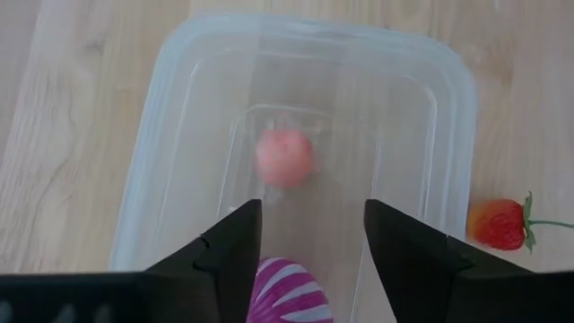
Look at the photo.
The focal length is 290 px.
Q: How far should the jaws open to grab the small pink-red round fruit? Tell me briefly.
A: Best guess: 28 millimeters.
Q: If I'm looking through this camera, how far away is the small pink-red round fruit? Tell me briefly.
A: Close to 139 millimeters.
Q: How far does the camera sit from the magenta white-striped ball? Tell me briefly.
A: Roughly 110 millimeters from the viewpoint.
